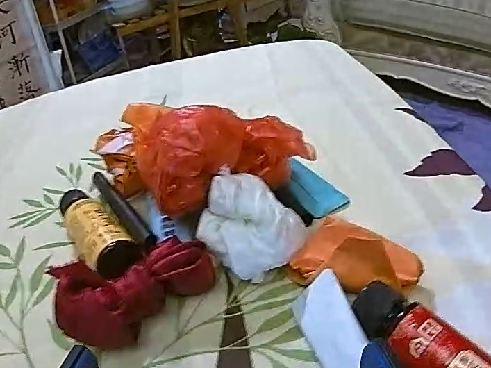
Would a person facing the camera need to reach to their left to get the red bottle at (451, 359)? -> yes
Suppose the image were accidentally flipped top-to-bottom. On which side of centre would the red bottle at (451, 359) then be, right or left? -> right
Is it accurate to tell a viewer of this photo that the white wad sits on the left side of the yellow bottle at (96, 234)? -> no
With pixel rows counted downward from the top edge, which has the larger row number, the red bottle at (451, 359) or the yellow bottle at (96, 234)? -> the red bottle
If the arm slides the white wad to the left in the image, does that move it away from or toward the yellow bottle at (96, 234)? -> toward
